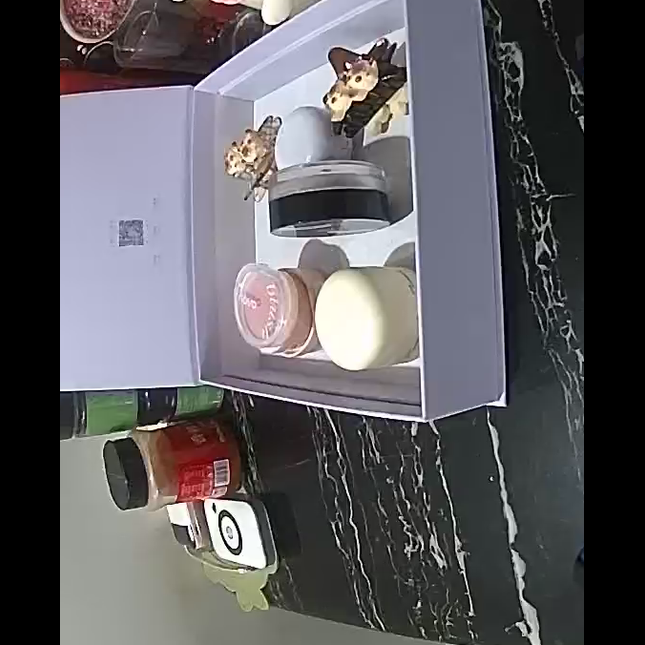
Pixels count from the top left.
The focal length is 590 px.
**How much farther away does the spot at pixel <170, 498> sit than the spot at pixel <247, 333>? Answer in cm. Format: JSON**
{"value_cm": 8.9}

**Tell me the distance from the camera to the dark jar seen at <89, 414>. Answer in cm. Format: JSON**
{"value_cm": 43.6}

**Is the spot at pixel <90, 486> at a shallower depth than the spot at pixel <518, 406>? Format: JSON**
{"value": false}

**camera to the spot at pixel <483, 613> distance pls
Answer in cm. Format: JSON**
{"value_cm": 30.5}

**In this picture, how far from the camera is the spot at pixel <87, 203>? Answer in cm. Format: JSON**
{"value_cm": 40.7}

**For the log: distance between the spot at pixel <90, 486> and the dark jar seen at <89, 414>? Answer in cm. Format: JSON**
{"value_cm": 15.4}

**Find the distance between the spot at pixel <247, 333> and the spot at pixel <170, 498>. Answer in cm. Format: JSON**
{"value_cm": 18.2}

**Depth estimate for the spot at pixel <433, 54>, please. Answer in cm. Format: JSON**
{"value_cm": 25.2}

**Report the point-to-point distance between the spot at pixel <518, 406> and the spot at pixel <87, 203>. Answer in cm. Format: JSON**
{"value_cm": 32.9}

